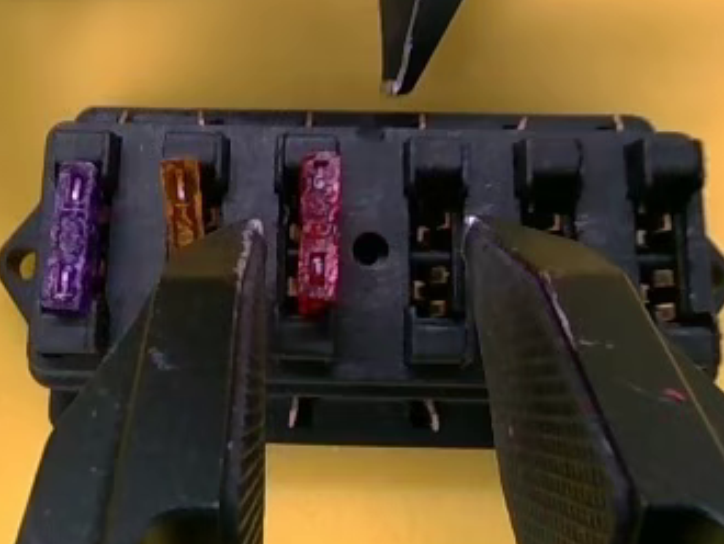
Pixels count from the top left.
[INFO] the fuse box at pixel x=356, y=255 z-depth (inches): 5
[INFO] 3D distance between the surface at x=95, y=36 and the surface at x=553, y=156 (inches): 3
[INFO] farther item, the surface at x=648, y=488 vs the surface at x=553, y=156: surface at x=553, y=156
